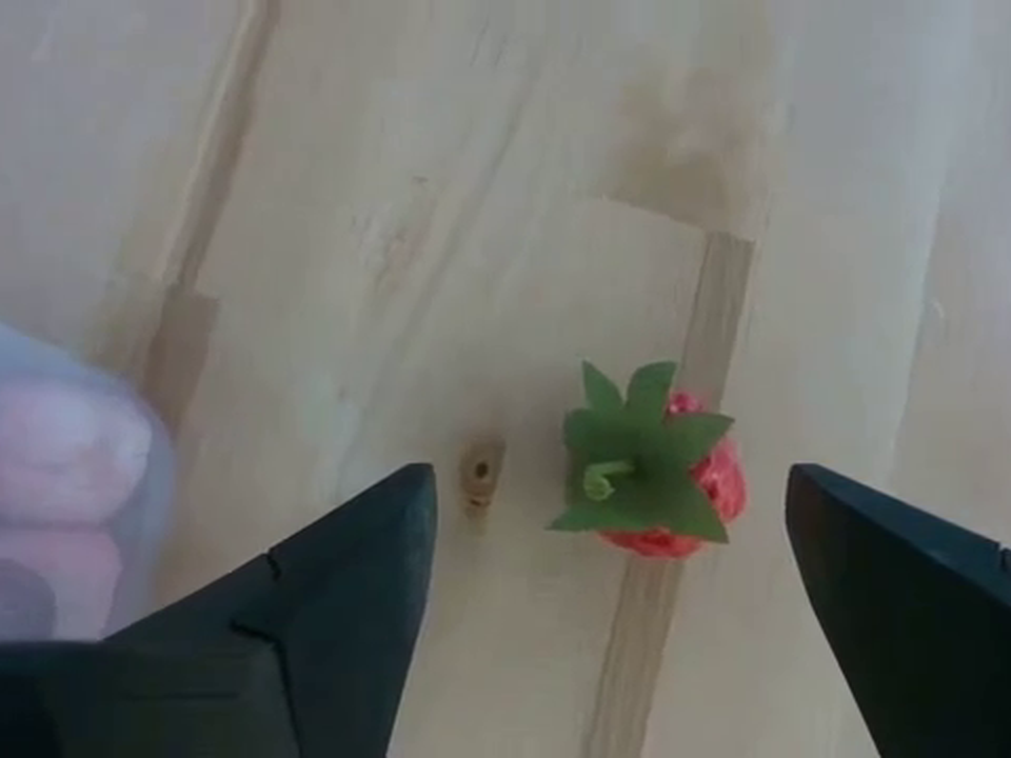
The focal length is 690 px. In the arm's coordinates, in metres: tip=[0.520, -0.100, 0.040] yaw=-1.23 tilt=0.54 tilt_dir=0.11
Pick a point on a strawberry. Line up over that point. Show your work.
Strawberry: at (656, 493)
Going straight down, the gripper lands at: (615, 491)
Error right in the picture ≈ 0.006 m
Error up in the picture ≈ 0.000 m
Picture right, in the arm's axes = (cos(yaw), sin(yaw)) = (cos(-1.23), sin(-1.23)) = (0.334, -0.942)
Picture up, in the arm's axes = (-sin(yaw), cos(yaw)) = (0.942, 0.334)
Move = error right × picture right + error up × picture up = 0.006 × (0.334, -0.942) + 0.000 × (0.942, 0.334) = (0.002, -0.006) m
Goal = tip + move = (0.520, -0.100) + (0.002, -0.006) = (0.522, -0.106) m
Distance to move = √(0.002² + (-0.006)²) = 0.006 m
Already lined up (within 0.02 m)? 0.006 < 0.02, so yes
